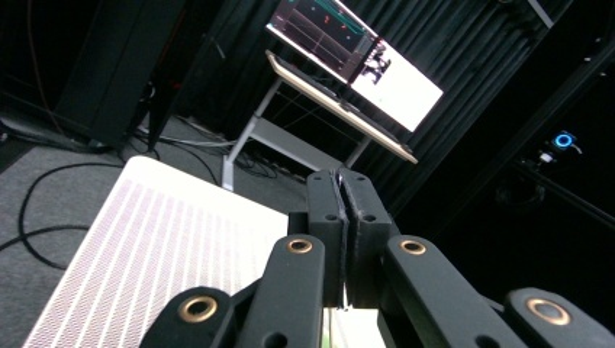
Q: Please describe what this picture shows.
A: A dark robotic gripper extends over a pale, striped surface, with a desk, illuminated screens, dark curtains and cables on a grey floor in the background.
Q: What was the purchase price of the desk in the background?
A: The photo cannot show that.
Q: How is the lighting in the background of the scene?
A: Mostly dim, with bright screens.
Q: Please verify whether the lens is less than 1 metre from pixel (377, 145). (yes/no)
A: no
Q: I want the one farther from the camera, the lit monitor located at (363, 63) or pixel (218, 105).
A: It's pixel (218, 105).
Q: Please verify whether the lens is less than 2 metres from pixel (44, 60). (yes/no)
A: yes
